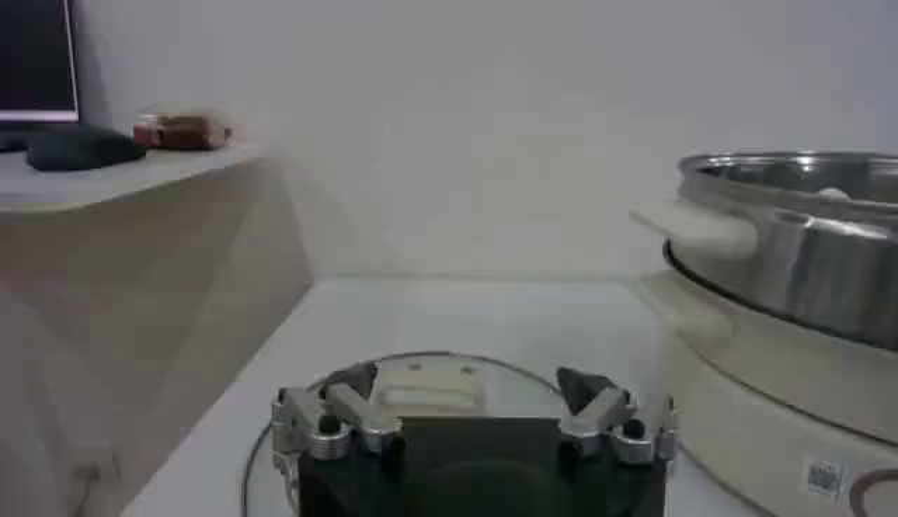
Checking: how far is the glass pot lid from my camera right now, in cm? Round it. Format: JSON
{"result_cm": 43}

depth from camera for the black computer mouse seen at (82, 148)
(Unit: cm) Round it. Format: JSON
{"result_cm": 43}

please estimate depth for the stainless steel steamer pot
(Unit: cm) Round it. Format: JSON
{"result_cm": 26}

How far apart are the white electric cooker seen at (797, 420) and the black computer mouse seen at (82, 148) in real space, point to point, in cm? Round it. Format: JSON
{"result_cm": 62}

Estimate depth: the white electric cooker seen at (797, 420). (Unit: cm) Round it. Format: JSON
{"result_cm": 29}

